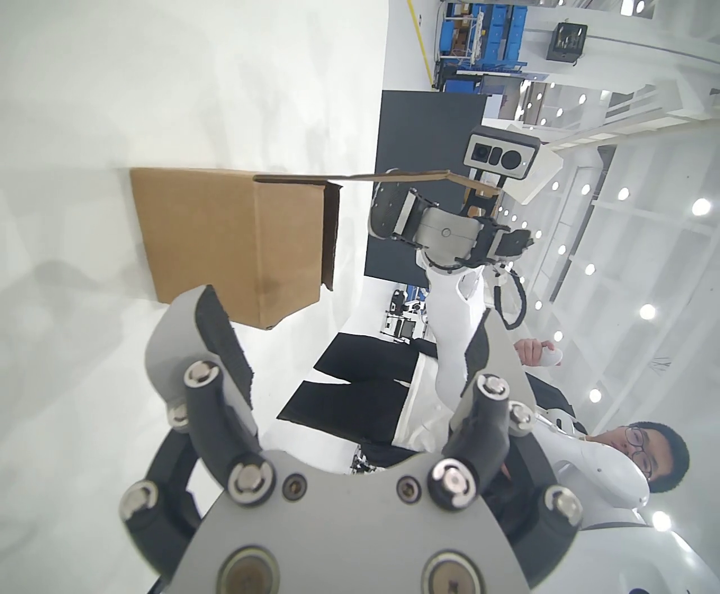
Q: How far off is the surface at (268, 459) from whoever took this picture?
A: The estimated depth of the surface at (268, 459) from the camera is 6.3 cm.
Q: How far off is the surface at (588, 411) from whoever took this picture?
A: The estimated depth of the surface at (588, 411) from the camera is 597.8 cm.
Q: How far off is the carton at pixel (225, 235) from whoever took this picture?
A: The estimated depth of the carton at pixel (225, 235) from the camera is 13.4 cm.
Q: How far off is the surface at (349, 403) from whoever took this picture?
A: The estimated depth of the surface at (349, 403) from the camera is 88.9 cm.
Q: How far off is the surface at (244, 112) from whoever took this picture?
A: The estimated depth of the surface at (244, 112) from the camera is 20.3 cm.
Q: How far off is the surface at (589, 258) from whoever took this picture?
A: The estimated depth of the surface at (589, 258) from the camera is 579.8 cm.
